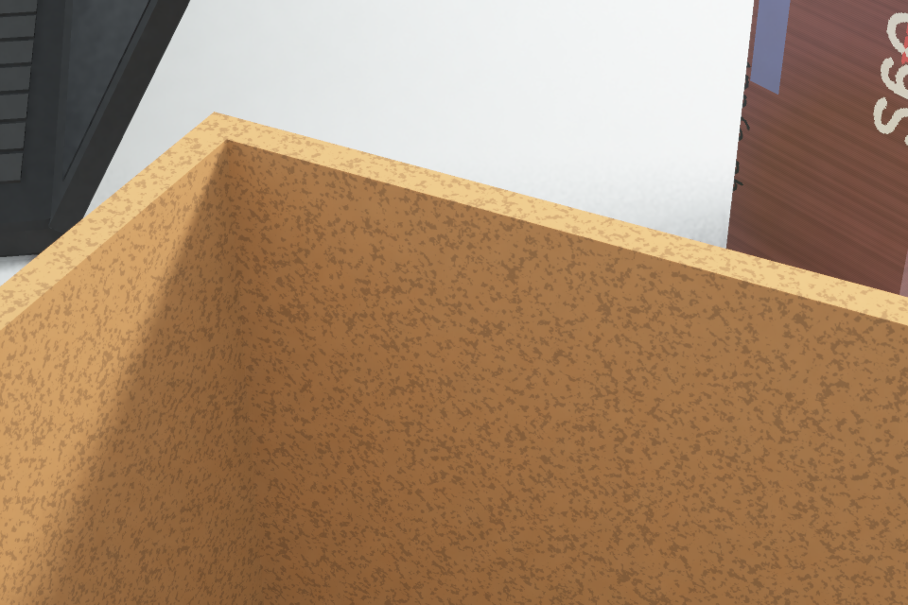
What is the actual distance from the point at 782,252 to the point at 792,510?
21.2cm

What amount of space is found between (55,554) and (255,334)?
0.163ft

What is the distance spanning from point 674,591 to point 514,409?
0.04 meters

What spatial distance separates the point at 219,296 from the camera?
27.3cm

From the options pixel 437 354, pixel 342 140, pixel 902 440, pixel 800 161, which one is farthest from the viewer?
pixel 342 140

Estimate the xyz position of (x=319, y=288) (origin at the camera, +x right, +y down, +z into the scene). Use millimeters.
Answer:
(-20, -2, 270)

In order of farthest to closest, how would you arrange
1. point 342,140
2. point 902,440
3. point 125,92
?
point 342,140
point 125,92
point 902,440

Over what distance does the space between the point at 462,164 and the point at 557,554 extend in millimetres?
316

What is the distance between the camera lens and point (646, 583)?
271mm

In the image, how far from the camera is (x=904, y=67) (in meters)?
0.40

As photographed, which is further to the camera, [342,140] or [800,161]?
[342,140]

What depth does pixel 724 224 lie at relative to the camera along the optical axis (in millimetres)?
554

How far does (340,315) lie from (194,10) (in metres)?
0.42

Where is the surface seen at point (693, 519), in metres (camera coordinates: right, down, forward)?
(0.035, 0.031, 0.260)

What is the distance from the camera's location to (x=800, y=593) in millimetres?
258

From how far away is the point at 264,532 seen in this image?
30.7 centimetres

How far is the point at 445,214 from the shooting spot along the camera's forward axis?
0.823 ft

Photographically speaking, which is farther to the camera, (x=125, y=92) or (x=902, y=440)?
(x=125, y=92)

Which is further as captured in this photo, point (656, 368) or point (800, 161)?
point (800, 161)

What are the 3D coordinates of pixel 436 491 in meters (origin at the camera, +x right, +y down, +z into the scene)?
(-0.003, 0.029, 0.282)

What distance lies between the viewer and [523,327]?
0.838 feet

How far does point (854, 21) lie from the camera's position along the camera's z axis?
408 mm

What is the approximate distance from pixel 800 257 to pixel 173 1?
18.4 cm
